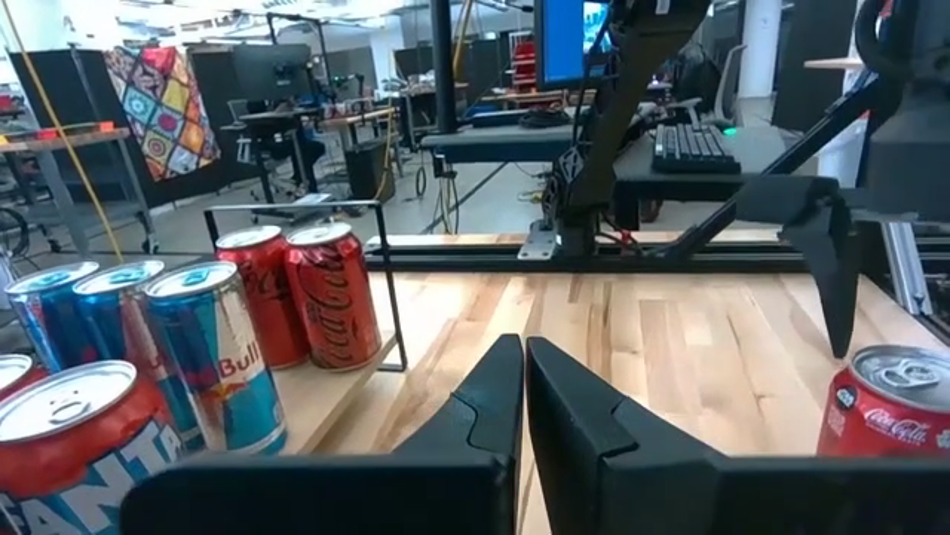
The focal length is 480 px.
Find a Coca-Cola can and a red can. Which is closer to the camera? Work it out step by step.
Coca-Cola can: at (885, 421), depth ~ 22.4 cm
Red can: at (328, 275), depth ~ 39.1 cm
Depths: 22.4 < 39.1
Closer: Coca-Cola can
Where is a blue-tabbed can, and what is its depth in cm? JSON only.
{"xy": [40, 294], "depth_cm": 31.2}
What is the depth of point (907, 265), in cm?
52.4
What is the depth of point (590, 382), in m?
0.079
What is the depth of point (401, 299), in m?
0.670
